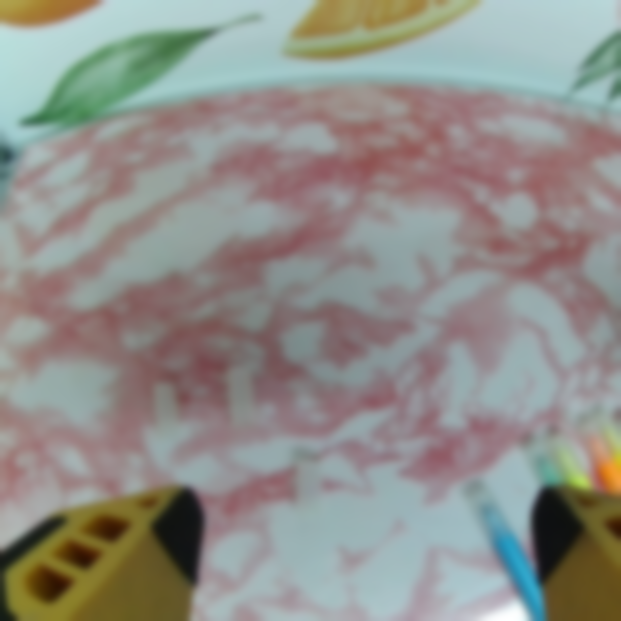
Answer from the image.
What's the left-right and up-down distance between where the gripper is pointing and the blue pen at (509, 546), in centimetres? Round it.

right: 10 cm / down: 15 cm

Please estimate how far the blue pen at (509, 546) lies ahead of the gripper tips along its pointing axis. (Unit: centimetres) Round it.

6 cm

